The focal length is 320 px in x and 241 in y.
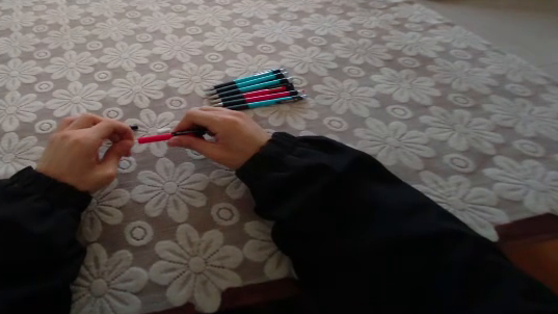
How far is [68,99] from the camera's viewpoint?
40.7 cm

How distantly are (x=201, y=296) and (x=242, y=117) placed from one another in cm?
22.5

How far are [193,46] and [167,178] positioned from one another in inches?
11.80

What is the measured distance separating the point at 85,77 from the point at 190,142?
0.243m

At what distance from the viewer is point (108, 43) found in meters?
0.476

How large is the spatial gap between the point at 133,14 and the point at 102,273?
548mm

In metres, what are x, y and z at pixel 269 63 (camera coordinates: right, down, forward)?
(-0.005, -0.191, 0.525)

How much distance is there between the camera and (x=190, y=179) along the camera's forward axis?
402 millimetres

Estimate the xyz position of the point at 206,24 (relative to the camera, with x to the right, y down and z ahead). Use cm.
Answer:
(-11.3, -31.4, 54.9)

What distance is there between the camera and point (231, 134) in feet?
1.162

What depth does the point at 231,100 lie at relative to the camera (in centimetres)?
46.2

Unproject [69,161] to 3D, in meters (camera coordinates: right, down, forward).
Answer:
(-0.204, 0.017, 0.299)

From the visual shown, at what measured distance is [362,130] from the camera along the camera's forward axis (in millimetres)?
498

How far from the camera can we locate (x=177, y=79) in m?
0.467

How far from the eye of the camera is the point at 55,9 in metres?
0.492

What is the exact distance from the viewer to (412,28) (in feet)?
2.116
